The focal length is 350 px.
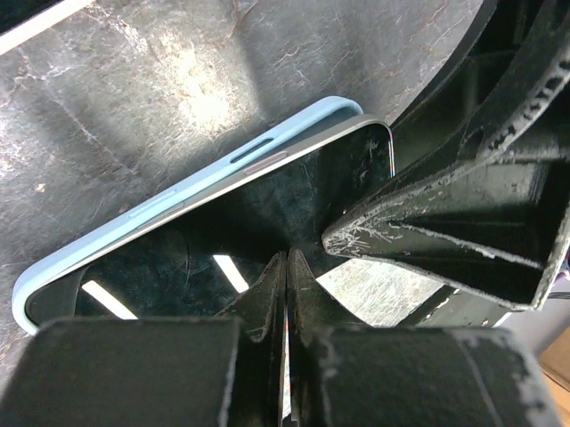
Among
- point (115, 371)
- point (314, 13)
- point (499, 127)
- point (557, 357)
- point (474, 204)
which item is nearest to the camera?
point (115, 371)

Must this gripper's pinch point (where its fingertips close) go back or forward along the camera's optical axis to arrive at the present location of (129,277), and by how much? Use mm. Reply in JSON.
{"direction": "back", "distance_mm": 24}

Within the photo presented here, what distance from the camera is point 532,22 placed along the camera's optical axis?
0.343 feet

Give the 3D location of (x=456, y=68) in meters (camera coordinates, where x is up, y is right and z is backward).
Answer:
(0.051, 0.058, -0.121)

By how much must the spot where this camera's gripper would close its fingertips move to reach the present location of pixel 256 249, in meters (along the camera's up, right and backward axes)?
(0.004, -0.013, 0.000)

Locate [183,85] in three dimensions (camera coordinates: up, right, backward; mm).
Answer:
(45, -37, -121)

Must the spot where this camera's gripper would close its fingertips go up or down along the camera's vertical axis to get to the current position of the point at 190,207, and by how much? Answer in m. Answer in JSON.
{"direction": "up", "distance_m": 0.021}

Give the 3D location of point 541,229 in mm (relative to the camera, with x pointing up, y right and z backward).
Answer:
(-4, 73, -101)

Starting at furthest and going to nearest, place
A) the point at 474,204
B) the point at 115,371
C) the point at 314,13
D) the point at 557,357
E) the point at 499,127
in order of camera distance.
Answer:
the point at 557,357
the point at 314,13
the point at 474,204
the point at 499,127
the point at 115,371

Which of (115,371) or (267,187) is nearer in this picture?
(115,371)

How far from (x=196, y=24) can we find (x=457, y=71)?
0.090m

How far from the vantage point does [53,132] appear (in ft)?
0.352

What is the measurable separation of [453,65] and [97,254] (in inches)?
5.48

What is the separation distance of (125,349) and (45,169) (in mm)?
102

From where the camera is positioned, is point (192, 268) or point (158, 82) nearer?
point (158, 82)

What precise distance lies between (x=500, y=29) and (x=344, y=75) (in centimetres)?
6.1

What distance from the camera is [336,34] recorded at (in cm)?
14.3

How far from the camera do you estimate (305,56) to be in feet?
0.458

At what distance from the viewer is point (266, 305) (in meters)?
0.089

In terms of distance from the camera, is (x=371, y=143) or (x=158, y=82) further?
(x=371, y=143)

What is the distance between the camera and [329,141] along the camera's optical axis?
0.432ft

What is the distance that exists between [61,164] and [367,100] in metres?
0.129

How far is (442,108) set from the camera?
131 mm

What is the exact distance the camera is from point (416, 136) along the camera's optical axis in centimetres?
14.3

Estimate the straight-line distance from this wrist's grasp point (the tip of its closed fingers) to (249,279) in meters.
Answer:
0.020

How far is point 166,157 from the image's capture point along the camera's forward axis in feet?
0.422
